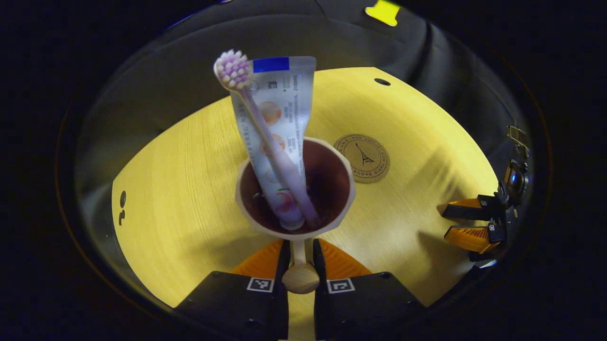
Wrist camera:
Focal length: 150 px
the surface at (350, 79) distance from lens - 318 mm
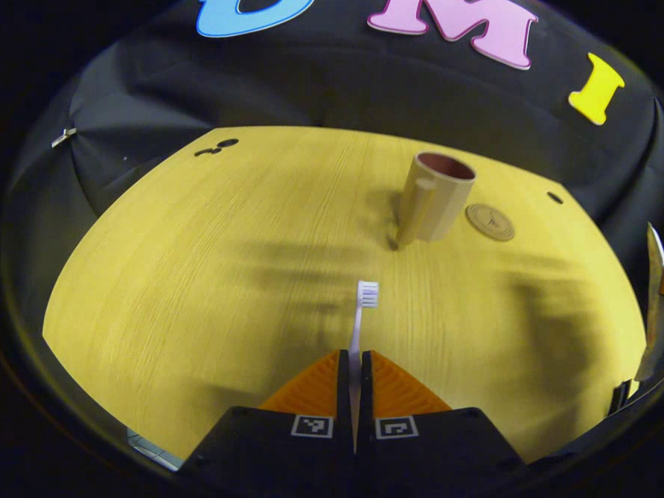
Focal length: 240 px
the surface at (307, 390) distance from lens - 90 mm
